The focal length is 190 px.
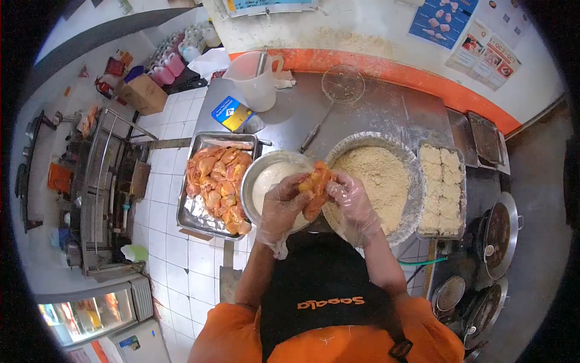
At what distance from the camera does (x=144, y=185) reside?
5.229 feet

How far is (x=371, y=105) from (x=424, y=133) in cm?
26.3

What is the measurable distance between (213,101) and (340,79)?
0.548 meters

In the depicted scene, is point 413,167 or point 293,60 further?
point 293,60

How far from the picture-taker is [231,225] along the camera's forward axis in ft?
1.865

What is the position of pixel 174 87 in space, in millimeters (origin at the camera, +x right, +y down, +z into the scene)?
(-1491, -1171, 1731)

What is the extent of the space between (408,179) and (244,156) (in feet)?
1.856

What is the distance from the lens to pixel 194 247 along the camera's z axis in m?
1.438

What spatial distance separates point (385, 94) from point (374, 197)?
46.8cm

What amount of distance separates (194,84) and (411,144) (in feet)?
7.135

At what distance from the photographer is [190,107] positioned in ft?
5.568

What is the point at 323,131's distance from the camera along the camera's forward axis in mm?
665

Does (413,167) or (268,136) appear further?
(268,136)

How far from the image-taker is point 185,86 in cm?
172.0

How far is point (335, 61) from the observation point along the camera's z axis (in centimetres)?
62.2

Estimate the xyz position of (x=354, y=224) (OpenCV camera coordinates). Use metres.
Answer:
(0.114, 0.081, 0.336)

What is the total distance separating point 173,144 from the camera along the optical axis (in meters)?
1.664

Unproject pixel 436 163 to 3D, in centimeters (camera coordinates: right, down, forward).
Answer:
(56.1, -7.1, 57.4)

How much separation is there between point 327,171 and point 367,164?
0.290m

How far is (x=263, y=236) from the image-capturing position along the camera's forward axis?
333mm
